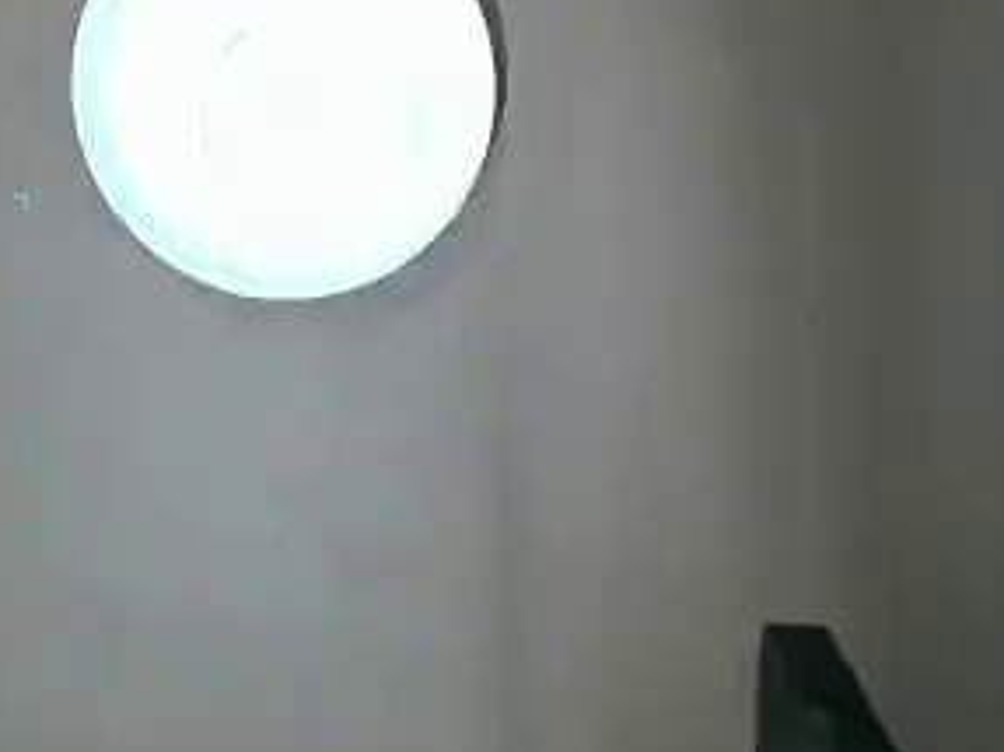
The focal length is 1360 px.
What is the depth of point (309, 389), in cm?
62.1
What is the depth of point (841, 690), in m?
0.123
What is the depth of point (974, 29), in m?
0.583
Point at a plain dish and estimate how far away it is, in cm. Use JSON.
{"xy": [292, 85], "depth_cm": 59.5}
